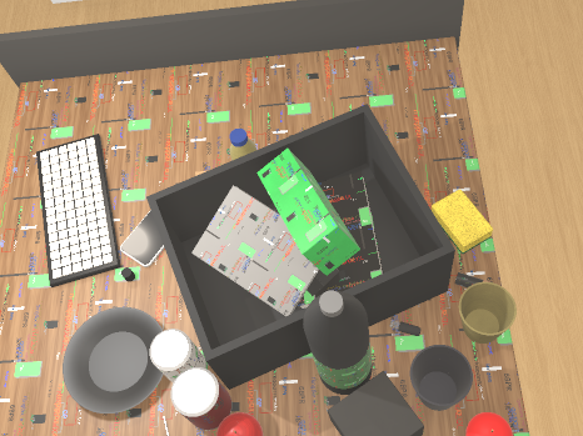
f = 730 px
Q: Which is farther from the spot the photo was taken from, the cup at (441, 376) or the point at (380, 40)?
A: The point at (380, 40).
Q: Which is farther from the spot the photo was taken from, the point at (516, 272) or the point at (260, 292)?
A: The point at (516, 272).
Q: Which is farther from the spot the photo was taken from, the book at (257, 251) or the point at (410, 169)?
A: The point at (410, 169).
